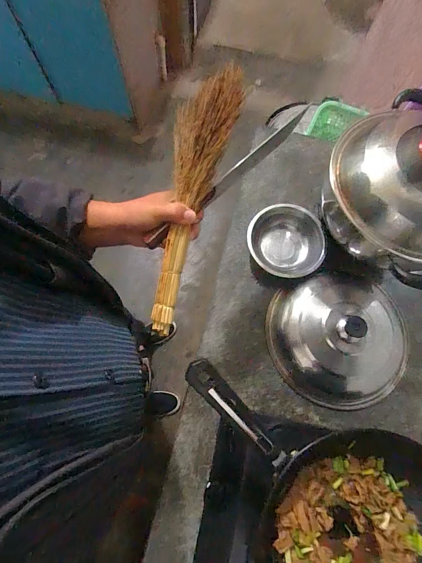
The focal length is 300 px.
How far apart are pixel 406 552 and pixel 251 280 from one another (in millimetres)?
523

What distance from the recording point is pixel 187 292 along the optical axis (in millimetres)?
1434

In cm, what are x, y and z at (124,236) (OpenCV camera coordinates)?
(-12.0, -6.2, 41.7)

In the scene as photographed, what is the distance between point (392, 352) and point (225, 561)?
49.8cm

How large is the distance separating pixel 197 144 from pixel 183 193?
67 mm

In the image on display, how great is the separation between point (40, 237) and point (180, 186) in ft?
0.612

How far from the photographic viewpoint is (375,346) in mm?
610

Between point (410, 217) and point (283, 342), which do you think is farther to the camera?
point (283, 342)

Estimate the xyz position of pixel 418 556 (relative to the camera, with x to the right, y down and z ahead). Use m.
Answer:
(0.312, 0.413, 0.453)

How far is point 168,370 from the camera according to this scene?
4.160ft

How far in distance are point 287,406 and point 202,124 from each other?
1.816 feet

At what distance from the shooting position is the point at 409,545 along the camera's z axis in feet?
1.476

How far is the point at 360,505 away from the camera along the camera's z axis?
0.471 metres

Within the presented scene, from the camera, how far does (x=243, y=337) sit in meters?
0.680

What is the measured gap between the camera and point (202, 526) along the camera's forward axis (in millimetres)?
562

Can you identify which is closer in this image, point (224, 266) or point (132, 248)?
point (224, 266)

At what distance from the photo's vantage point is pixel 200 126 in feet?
1.280

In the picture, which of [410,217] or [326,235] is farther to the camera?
[326,235]

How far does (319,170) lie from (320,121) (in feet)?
0.800

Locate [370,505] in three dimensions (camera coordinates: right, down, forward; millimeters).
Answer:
(249, 350, 471)

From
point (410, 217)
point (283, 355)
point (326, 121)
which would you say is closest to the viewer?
point (410, 217)

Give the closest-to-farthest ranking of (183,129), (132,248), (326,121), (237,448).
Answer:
(183,129)
(237,448)
(326,121)
(132,248)

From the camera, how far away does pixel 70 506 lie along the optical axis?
622 mm
